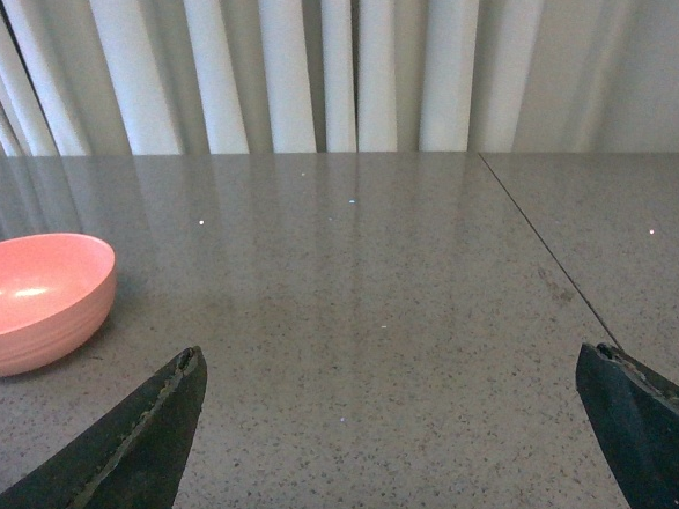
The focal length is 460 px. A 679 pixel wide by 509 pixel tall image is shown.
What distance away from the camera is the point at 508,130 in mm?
717

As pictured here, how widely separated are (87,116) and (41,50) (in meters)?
0.105

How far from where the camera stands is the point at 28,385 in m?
0.311

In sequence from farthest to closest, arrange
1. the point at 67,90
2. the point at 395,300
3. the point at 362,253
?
the point at 67,90 > the point at 362,253 > the point at 395,300

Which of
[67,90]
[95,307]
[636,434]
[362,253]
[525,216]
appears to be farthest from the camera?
[67,90]

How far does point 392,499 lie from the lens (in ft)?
0.785

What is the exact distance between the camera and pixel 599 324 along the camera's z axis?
0.358m

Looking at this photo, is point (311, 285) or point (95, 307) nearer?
point (95, 307)

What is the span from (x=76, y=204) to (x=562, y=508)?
23.04 inches

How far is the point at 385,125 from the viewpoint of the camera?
2.302ft

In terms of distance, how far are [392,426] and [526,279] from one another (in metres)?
0.208

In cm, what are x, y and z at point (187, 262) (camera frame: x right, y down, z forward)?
(-14.7, 0.7, 44.7)

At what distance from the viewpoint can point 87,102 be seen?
0.704 m

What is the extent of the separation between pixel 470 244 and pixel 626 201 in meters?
0.236

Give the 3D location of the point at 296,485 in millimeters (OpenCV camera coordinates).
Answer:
(-23, 124, 246)

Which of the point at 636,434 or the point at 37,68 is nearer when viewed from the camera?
the point at 636,434

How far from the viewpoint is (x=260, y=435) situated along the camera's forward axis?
274mm

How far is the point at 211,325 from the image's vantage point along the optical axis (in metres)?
0.363

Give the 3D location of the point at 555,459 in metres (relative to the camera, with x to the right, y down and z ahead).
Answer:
(0.121, 0.115, 0.256)

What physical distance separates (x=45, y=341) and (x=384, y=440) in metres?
0.219

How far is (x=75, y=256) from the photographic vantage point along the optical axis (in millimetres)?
376

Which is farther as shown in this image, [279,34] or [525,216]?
[279,34]

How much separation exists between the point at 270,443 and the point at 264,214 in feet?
1.024
